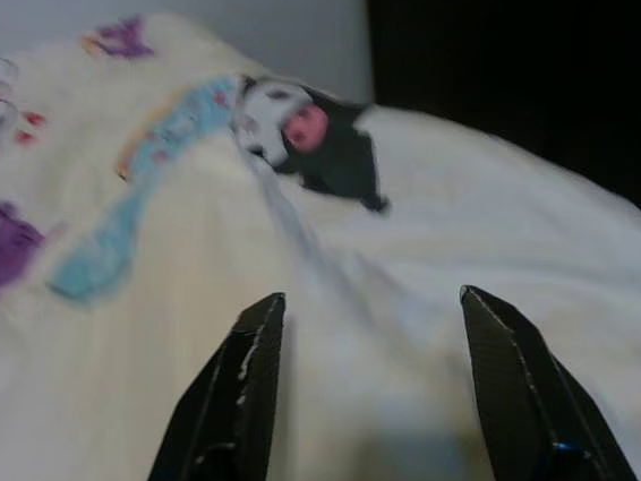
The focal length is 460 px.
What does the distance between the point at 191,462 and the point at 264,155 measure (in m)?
0.340

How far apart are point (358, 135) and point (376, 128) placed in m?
0.015

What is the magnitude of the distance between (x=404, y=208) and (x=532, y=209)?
0.081 m

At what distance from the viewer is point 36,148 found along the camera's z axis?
51.9cm

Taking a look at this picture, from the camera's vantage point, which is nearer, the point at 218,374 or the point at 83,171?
the point at 218,374

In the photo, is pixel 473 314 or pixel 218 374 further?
pixel 473 314

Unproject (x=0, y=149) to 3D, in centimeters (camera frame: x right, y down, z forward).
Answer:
(-35.5, -10.1, 52.3)

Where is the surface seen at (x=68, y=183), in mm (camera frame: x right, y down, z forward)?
(-246, -56, 459)

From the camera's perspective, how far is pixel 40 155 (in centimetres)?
50.9

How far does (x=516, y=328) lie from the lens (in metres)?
0.089

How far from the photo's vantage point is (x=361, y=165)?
348 millimetres

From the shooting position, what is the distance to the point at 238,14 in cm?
83.2

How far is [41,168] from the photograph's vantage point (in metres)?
0.490

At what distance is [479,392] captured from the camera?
10.1cm

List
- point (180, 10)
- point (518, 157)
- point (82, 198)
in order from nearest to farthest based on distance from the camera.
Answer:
point (518, 157) < point (82, 198) < point (180, 10)

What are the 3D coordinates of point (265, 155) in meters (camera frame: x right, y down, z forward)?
(-0.047, -0.072, 0.393)

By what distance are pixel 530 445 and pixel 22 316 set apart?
13.17 inches

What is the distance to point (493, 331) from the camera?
0.310ft

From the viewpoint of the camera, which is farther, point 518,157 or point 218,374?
point 518,157

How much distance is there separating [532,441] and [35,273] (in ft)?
1.223

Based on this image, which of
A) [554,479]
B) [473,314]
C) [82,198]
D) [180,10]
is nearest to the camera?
[554,479]

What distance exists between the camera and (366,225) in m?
0.310

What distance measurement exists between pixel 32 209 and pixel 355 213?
0.309 m
